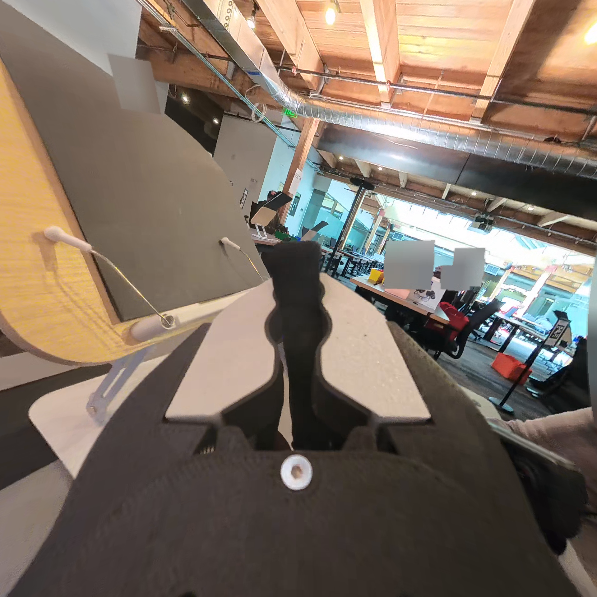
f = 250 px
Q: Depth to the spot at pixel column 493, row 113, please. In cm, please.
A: 332.2 centimetres
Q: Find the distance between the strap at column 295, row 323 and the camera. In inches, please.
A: 4.4 inches
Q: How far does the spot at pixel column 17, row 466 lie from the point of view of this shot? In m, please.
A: 0.225 metres
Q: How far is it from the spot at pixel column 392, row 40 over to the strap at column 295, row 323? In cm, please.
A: 429.9 centimetres
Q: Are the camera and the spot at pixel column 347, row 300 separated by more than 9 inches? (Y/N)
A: N
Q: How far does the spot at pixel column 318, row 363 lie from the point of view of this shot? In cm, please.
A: 7.6 centimetres
